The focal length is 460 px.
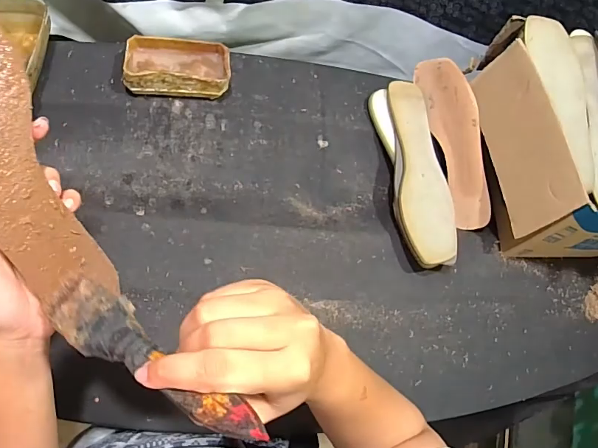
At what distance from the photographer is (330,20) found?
0.784 metres

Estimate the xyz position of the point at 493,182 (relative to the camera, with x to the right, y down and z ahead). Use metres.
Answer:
(0.282, -0.053, 0.605)

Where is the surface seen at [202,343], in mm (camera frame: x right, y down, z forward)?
(-43, 55, 203)

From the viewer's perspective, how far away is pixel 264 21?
73.4cm

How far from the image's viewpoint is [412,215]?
543 mm

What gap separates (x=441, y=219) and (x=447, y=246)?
0.034 m

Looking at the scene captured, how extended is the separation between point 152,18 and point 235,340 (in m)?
0.630

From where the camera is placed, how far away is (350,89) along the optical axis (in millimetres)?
615

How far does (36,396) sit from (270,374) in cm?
18.5

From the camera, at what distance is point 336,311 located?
510 mm

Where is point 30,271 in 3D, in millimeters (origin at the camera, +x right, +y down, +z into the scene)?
(-157, 30, 236)

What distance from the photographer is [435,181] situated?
1.904ft

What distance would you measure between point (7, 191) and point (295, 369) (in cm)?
18.5

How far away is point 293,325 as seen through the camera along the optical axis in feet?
0.707

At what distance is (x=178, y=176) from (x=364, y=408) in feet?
1.147

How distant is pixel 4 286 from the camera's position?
21.9 centimetres

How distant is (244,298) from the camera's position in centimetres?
22.8

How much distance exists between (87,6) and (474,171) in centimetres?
72.0
